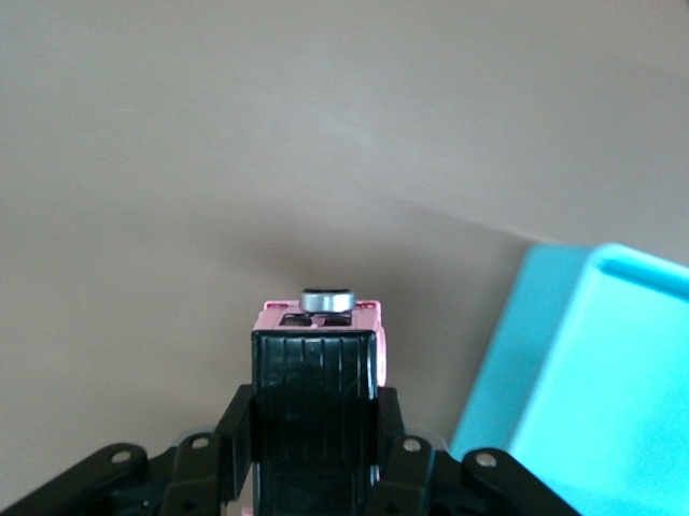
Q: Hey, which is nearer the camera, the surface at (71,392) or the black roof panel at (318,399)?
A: From the camera's viewpoint, the closer of the surface at (71,392) and the black roof panel at (318,399) is the black roof panel at (318,399).
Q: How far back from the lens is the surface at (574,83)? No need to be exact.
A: Measured from the camera, the surface at (574,83) is 31 cm away.
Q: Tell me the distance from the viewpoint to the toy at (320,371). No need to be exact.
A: The camera is separated from the toy at (320,371) by 14 cm.
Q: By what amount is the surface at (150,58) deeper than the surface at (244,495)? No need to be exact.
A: From the camera, the surface at (150,58) is more distant than the surface at (244,495) by 10 cm.
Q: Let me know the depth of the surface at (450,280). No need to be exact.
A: Seen from the camera, the surface at (450,280) lies at a depth of 33 cm.
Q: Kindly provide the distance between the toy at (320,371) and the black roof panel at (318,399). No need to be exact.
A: As the crow flies, the toy at (320,371) to the black roof panel at (318,399) is 1 cm.
